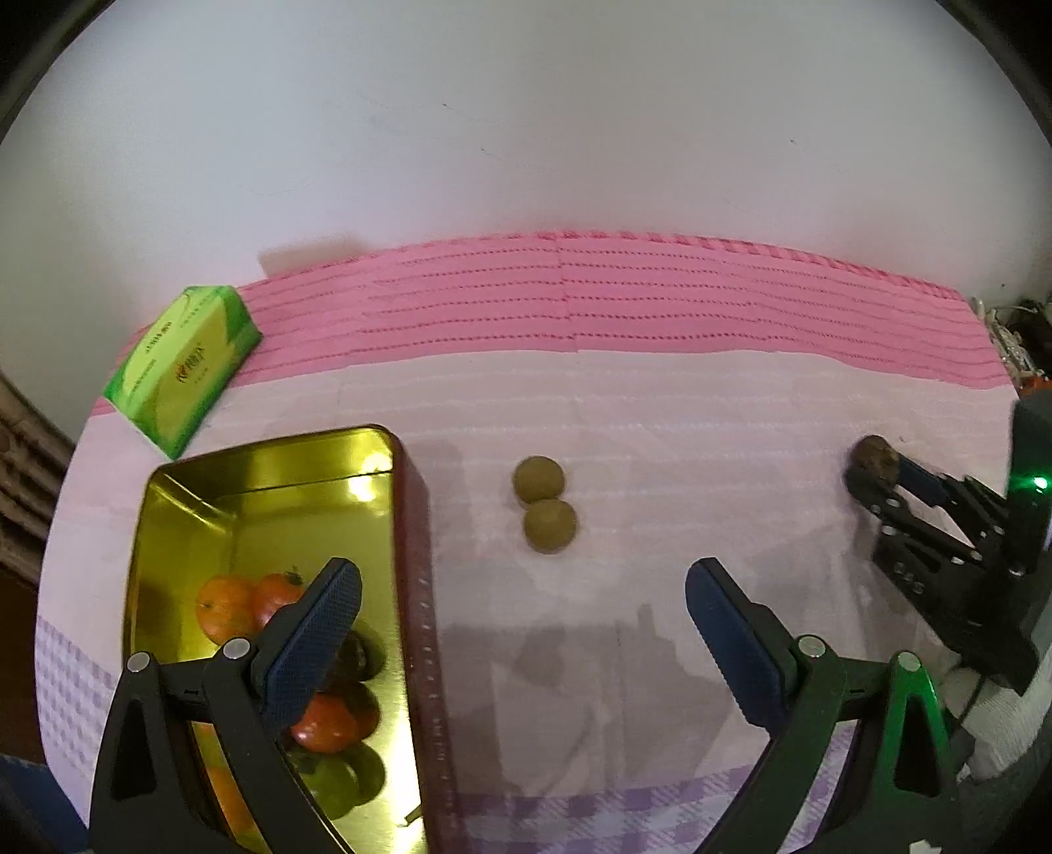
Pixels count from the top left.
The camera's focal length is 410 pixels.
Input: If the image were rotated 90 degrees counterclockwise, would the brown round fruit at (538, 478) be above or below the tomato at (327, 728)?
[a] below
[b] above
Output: b
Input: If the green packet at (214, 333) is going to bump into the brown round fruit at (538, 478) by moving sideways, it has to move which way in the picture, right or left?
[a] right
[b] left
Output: a
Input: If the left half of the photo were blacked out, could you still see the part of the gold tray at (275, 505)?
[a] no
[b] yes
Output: a
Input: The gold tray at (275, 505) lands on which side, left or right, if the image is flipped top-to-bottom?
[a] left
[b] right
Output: a
